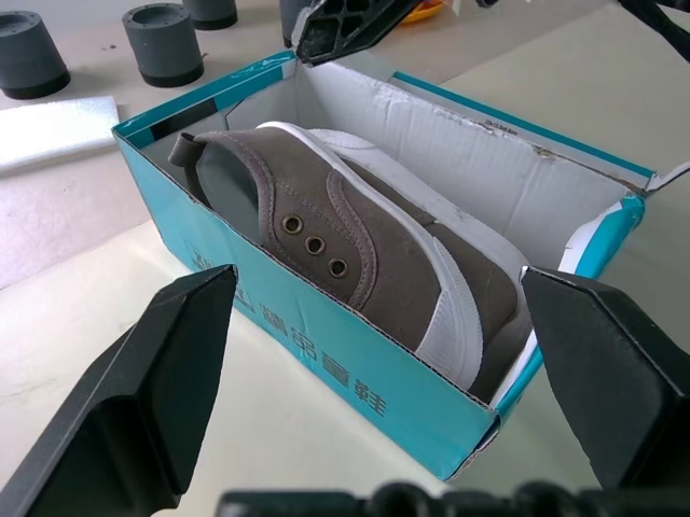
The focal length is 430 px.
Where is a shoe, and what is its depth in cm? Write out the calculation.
Pixel: (321, 220)
Edges: (208, 133), (481, 324)
Apparent size = √((481 − 208)² + (324 − 133)²) = 333 px
Actual size ≈ 12.1 cm
Distance = focal length × actual size ÷ apparent size = 430 × 12.1 ÷ 333 = 15.6 cm
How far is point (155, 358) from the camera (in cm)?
6.3
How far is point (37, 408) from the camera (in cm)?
16.1
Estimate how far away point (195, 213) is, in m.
0.156
